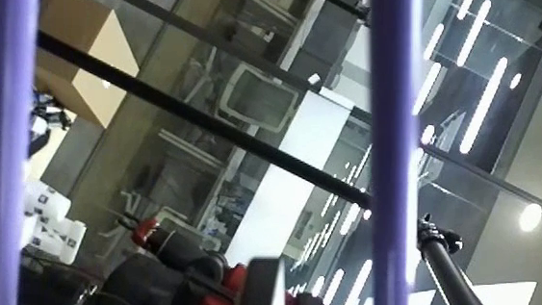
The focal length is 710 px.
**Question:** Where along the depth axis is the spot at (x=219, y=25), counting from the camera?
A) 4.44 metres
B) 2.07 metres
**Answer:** A

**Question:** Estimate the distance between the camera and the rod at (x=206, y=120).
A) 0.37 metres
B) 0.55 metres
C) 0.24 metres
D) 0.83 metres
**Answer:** D

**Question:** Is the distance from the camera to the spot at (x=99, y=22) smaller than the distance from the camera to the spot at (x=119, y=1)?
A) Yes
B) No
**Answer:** A

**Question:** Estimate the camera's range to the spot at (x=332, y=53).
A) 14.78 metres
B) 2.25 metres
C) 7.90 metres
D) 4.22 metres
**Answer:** D

